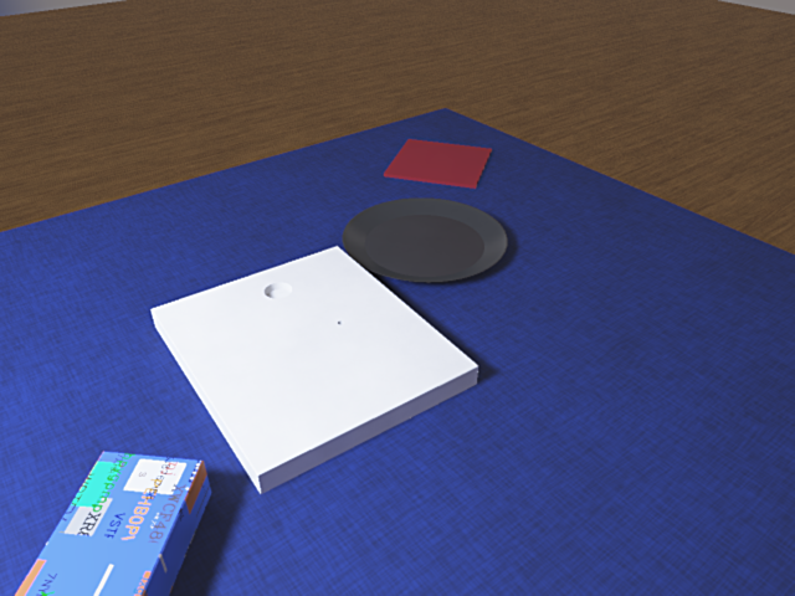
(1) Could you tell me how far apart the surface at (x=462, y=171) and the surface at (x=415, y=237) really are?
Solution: ~5.7 inches.
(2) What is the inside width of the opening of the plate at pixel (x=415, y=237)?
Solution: ~5.6 inches.
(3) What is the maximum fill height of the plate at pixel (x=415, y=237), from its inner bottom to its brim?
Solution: ~0.3 inches.
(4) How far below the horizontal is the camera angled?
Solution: ~36 deg.
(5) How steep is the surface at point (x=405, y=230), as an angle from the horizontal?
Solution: ~0 deg.
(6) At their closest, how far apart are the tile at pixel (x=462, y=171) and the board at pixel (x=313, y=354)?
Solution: ~6.8 inches.
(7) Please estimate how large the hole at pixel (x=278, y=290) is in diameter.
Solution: ~0.8 inches.
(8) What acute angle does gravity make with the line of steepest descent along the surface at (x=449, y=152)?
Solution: ~90 deg.
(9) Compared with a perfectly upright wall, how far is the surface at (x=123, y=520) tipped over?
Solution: ~90 deg.
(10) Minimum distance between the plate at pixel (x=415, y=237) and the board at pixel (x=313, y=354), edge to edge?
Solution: ~0.2 inches.
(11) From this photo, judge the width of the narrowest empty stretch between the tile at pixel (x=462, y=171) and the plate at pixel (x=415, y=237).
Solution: ~2.1 inches.
